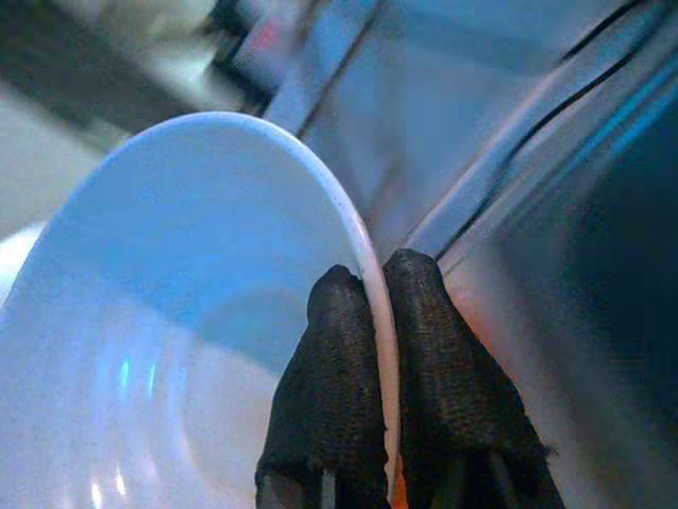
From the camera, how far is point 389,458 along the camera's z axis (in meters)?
0.064

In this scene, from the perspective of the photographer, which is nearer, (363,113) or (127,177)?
(127,177)

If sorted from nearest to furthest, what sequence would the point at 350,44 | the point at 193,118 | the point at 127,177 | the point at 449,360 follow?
the point at 449,360
the point at 193,118
the point at 127,177
the point at 350,44

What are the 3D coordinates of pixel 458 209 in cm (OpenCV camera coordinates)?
(11.9, -4.9, 44.5)

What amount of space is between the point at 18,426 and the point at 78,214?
75 mm

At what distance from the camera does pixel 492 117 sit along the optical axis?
40.5cm

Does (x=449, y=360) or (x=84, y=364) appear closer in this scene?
(x=449, y=360)

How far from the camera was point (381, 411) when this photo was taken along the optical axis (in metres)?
0.063

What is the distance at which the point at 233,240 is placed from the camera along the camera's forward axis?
0.149m

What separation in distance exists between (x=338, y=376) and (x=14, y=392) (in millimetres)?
144

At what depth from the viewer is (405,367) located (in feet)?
0.227

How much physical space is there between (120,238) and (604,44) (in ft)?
1.281

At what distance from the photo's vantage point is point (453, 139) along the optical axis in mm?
419

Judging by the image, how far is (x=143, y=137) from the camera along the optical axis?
0.419 ft

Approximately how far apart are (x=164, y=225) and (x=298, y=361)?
0.338 feet

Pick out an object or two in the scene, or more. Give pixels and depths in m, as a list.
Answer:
- white bowl (181, 318): 0.166 m

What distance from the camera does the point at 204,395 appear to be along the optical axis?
0.514 feet

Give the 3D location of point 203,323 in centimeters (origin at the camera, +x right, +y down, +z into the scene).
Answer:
(-5.3, 2.5, 16.3)
